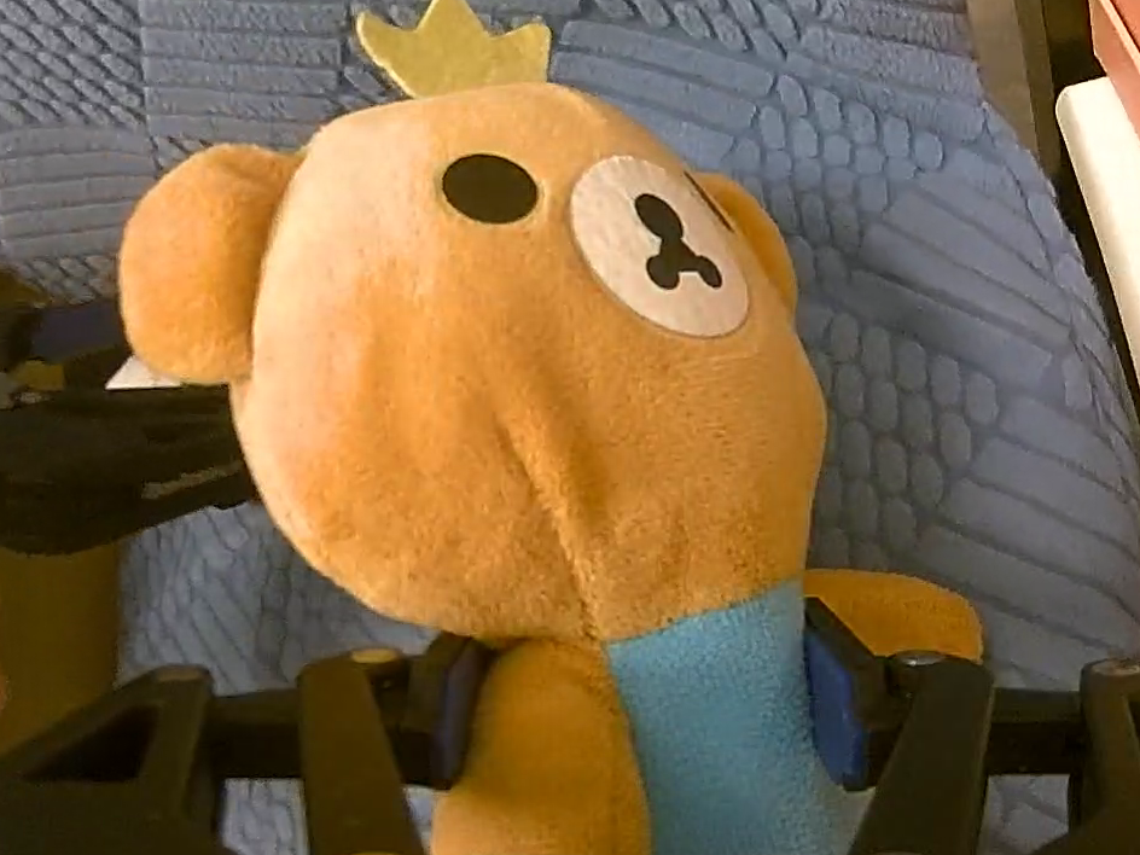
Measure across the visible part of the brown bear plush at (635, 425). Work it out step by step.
Physical size: about 7.0 cm
Edges: (350, 591), (794, 334)
Size in the image = sqrt((794 - 350)^2 + (591 - 334)^2) = 513 px
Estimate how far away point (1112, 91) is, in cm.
22.6
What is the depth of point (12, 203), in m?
0.267
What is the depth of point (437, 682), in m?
0.100
